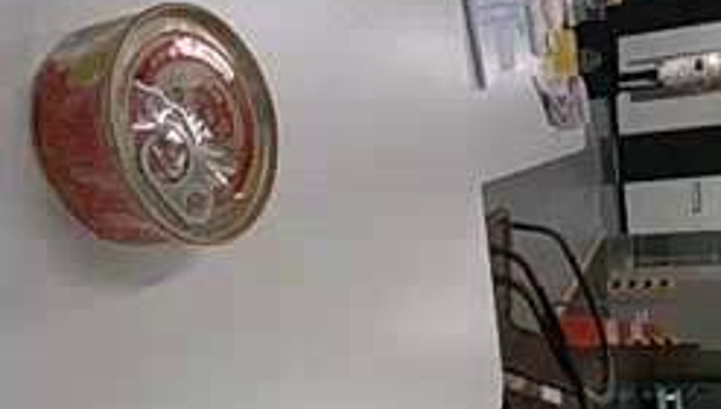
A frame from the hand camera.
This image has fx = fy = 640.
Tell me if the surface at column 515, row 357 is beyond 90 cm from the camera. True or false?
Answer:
true
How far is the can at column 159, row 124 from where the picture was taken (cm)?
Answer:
19.7 cm
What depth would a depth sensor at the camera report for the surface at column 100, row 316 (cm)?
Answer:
20.8 cm
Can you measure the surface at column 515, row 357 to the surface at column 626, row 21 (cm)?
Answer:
683.5 cm
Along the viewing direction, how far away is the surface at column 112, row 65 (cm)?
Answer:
18.1 cm
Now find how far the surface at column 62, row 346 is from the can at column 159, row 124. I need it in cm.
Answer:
7.0 cm
